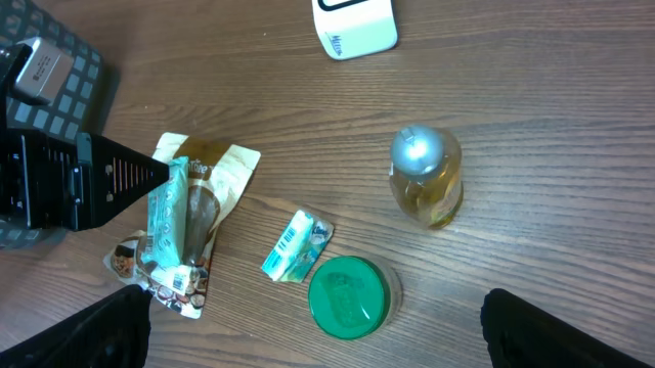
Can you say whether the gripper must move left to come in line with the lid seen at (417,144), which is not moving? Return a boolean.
false

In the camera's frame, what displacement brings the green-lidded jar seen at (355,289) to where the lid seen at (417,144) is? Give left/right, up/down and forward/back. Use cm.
2.8 cm right, 10.8 cm up and 7.5 cm back

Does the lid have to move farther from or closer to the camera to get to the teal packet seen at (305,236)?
farther

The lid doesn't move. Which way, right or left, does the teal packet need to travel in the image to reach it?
right

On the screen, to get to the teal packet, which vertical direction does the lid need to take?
down

